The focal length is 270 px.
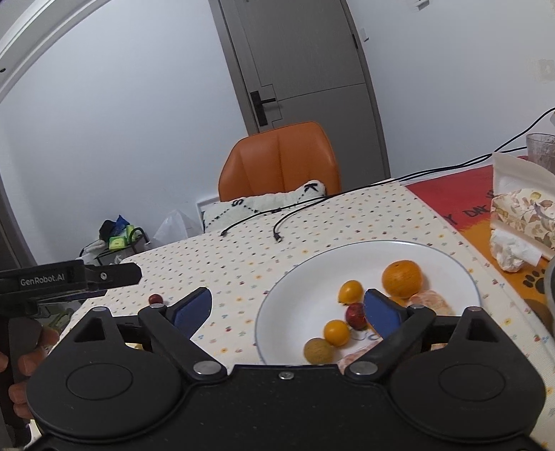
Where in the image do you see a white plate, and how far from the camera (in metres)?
(300, 277), 0.295 metres

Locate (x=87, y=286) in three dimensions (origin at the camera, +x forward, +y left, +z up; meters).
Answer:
(0.145, 0.130, -0.041)

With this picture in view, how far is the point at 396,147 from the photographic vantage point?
1.508m

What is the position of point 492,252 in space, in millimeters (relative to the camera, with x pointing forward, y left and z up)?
(247, -262, -33)

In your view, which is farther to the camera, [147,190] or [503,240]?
[147,190]

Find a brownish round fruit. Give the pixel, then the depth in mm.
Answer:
[318, 351], 203 mm

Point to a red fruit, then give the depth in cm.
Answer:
(355,315), 22.7 cm

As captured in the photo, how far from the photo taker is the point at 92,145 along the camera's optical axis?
63.97 inches

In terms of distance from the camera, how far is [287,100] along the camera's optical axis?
5.184 ft

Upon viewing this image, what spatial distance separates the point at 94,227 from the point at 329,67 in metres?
2.191

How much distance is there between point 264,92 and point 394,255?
1569 millimetres

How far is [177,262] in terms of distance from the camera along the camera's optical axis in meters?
0.507

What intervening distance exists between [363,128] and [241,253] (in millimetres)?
1522

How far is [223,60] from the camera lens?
146.9 centimetres

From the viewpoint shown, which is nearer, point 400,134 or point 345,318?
point 345,318

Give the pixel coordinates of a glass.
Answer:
[545, 152]

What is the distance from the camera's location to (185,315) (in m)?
0.097

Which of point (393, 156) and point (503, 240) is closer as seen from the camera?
point (503, 240)

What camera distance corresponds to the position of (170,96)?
5.076 ft

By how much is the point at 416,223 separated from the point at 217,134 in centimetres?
154.8

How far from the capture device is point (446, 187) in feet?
1.515
